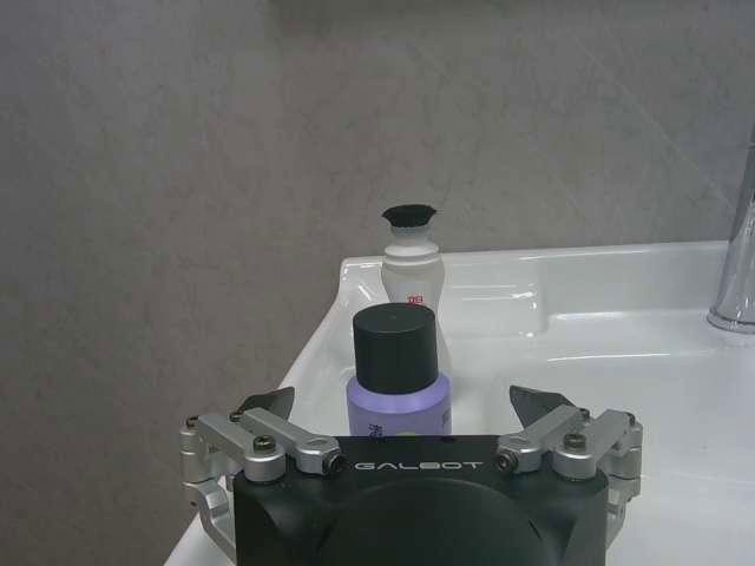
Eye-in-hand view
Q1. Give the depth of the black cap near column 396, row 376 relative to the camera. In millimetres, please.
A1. The picture puts the black cap near column 396, row 376 at a depth of 164 millimeters.

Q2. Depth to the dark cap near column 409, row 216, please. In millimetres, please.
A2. Seen from the camera, the dark cap near column 409, row 216 lies at a depth of 287 millimeters.

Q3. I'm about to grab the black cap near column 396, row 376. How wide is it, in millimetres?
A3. Edge to edge, the black cap near column 396, row 376 spans 30 millimeters.

